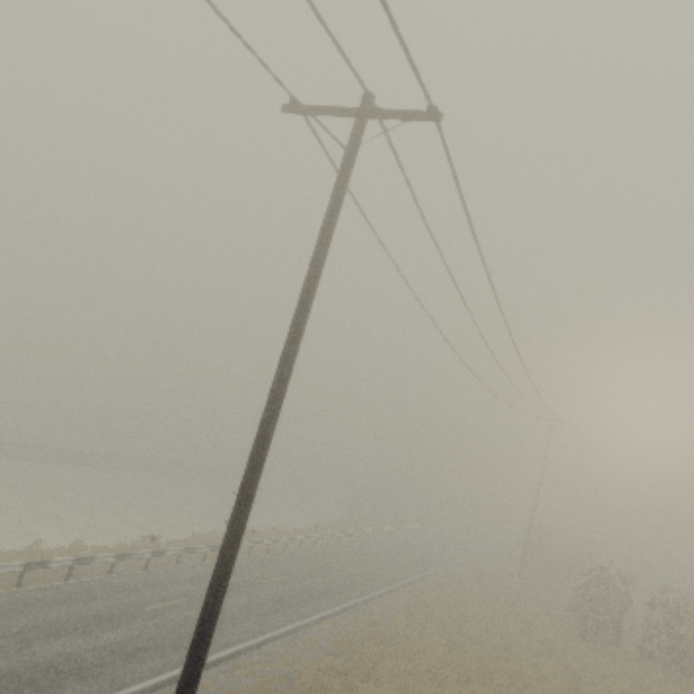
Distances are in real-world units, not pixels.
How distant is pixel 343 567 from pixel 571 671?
48.9ft

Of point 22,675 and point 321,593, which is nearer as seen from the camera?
point 22,675

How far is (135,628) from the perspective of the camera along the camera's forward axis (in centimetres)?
2019

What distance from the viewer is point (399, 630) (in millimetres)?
25915

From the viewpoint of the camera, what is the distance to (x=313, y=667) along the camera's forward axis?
763 inches

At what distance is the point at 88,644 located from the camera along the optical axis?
18.4 metres

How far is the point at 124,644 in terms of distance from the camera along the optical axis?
1884 centimetres

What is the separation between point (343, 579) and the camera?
3286cm

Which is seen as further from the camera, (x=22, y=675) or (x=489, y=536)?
(x=489, y=536)

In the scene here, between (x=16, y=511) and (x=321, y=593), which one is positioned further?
(x=16, y=511)

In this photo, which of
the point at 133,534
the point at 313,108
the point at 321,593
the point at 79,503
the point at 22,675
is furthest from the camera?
the point at 79,503

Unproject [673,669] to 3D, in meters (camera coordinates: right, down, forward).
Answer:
(14.92, 14.60, 27.13)

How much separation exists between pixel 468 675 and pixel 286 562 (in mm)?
14439

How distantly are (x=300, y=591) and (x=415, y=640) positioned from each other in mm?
6775

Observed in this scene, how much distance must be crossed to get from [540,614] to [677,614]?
24.8ft

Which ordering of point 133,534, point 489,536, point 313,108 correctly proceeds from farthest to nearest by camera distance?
point 489,536
point 133,534
point 313,108
